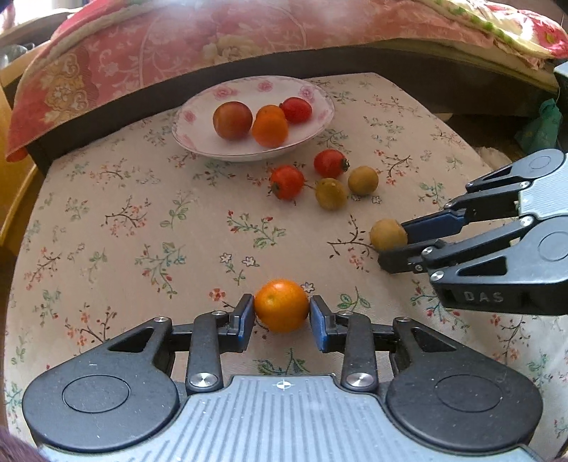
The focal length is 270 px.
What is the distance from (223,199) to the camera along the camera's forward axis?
232mm

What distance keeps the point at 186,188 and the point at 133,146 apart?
13.7 cm

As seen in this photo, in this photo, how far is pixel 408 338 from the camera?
80mm

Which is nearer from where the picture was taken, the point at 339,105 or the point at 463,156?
the point at 463,156

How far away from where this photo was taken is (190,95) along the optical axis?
0.333 meters

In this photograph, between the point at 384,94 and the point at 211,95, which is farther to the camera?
the point at 384,94

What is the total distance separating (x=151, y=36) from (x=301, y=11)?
8.68 inches

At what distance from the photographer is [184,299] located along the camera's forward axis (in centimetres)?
17.8

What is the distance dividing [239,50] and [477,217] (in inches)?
14.10

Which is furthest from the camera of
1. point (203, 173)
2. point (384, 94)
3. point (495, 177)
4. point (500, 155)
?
point (500, 155)

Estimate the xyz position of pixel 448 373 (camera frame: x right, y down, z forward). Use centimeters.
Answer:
(4.3, 3.5, 5.3)

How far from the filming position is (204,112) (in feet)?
0.967

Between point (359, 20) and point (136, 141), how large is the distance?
1.271ft

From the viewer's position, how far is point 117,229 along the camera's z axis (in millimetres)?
216

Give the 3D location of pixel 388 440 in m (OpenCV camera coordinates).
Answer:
(0.020, 0.038, 0.037)

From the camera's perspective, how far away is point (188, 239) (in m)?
0.208

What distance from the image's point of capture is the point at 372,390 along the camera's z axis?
5.5 cm

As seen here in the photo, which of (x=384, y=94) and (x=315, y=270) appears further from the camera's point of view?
(x=384, y=94)

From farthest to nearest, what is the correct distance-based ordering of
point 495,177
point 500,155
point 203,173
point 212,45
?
point 500,155 > point 212,45 > point 203,173 > point 495,177

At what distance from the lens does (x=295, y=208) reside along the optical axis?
223 millimetres

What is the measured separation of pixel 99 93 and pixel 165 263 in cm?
29.7

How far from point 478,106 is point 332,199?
0.674m

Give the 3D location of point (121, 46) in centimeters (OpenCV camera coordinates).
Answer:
(-22.6, -27.2, 24.5)
